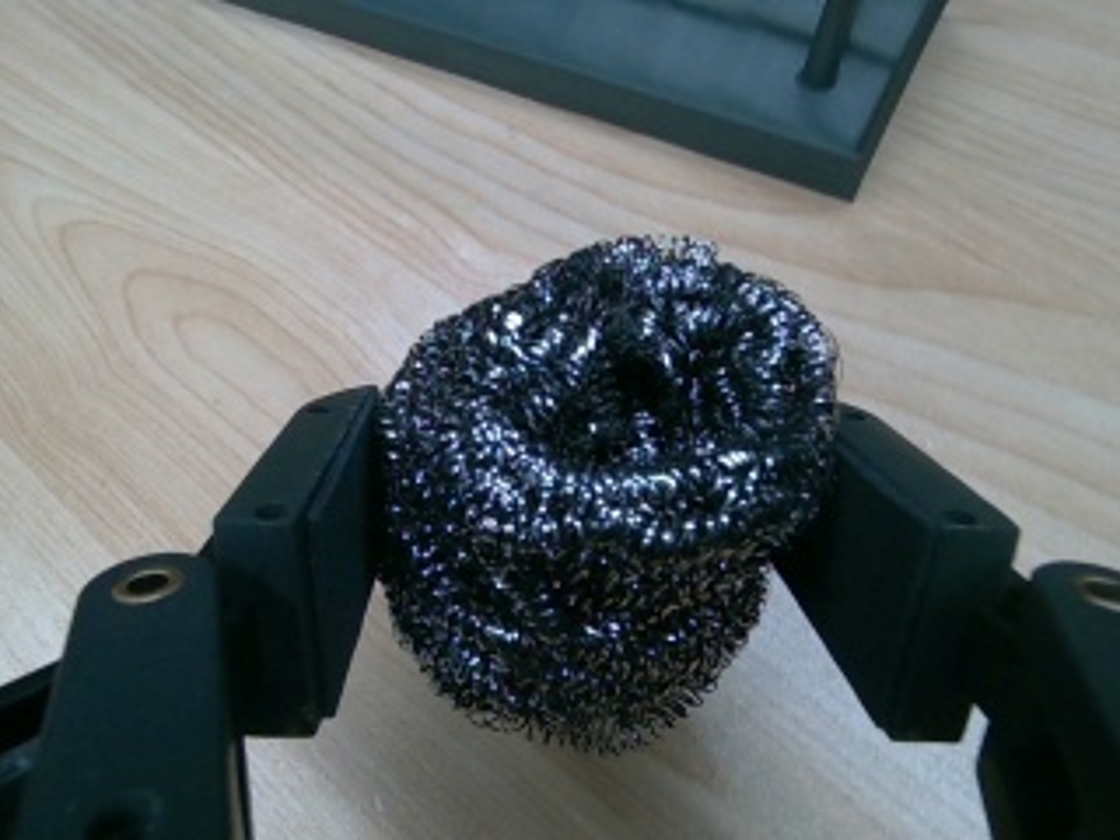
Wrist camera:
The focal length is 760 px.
[request] Please work out how wide the round steel-wool scourer is.
Options: 1.1 cm | 2.3 cm | 4.6 cm | 9.3 cm
[reply] 4.6 cm
[request] Where along the depth axis is the round steel-wool scourer, counting from the camera?
Options: 5.2 cm | 14.1 cm | 8.6 cm
[reply] 8.6 cm
